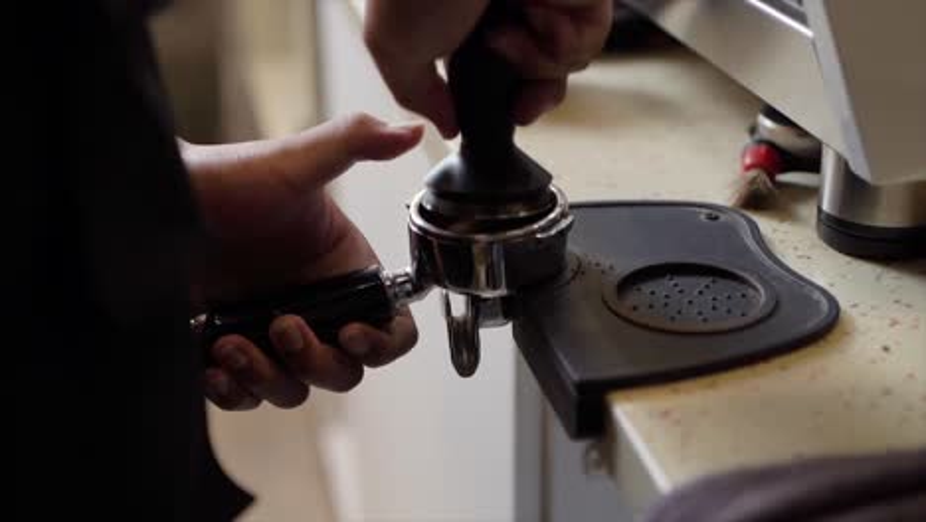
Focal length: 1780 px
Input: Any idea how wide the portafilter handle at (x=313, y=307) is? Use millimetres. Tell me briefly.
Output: Edge to edge, the portafilter handle at (x=313, y=307) spans 26 millimetres.
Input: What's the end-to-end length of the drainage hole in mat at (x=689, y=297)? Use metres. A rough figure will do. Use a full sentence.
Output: The object referred to as the drainage hole in mat at (x=689, y=297) is roughly 0.07 metres long.
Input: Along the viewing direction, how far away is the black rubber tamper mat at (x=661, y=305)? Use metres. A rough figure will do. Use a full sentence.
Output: The black rubber tamper mat at (x=661, y=305) lies at roughly 0.77 metres from the camera.
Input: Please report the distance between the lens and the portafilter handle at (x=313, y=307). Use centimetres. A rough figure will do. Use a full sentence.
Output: Seen from the camera, the portafilter handle at (x=313, y=307) lies at a depth of 81 centimetres.
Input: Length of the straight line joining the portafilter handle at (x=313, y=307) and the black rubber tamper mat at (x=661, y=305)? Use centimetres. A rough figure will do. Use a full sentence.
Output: The distance separating the portafilter handle at (x=313, y=307) and the black rubber tamper mat at (x=661, y=305) is roughly 16 centimetres.
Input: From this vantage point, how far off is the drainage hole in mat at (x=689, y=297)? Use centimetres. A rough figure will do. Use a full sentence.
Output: The estimated depth of the drainage hole in mat at (x=689, y=297) from the camera is 77 centimetres.
